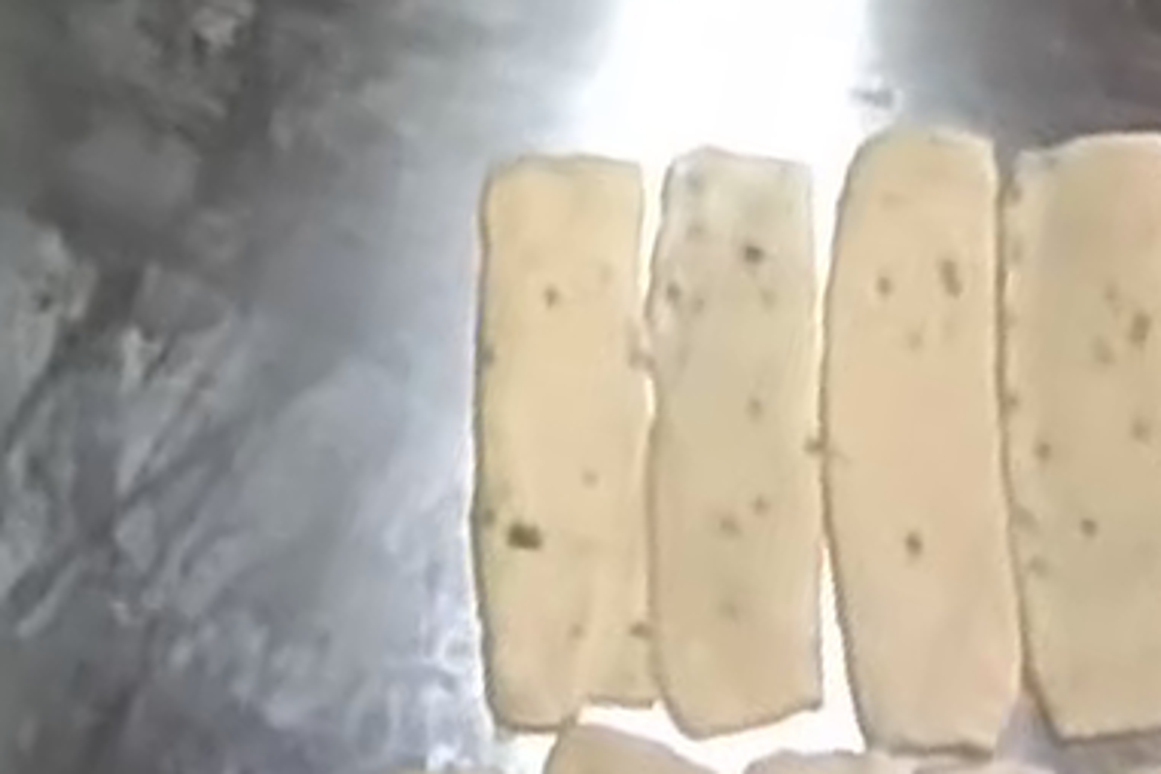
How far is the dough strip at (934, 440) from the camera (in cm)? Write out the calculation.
Edge pixels: (899, 127), (930, 754)
Actual span ≈ 20.5 cm
Span in pixels = √((930 - 899)² + (754 - 127)²) = 628 px
Focal length ≈ 2380 px
Depth = focal length × actual span / span in pixels = 2380 × 20.5 / 628 = 77.7 cm
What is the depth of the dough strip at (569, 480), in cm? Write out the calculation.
Edge pixels: (554, 156), (551, 731)
Actual span ≈ 18.8 cm
Span in pixels = √((554 - 551)² + (731 - 156)²) = 575 px
Depth = focal length × actual span / span in pixels = 2380 × 18.8 / 575 = 77.8 cm
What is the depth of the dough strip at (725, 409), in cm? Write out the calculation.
Edge pixels: (736, 156), (732, 735)
Actual span ≈ 18.9 cm
Span in pixels = √((736 - 732)² + (735 - 156)²) = 579 px
Depth = focal length × actual span / span in pixels = 2380 × 18.9 / 579 = 77.7 cm
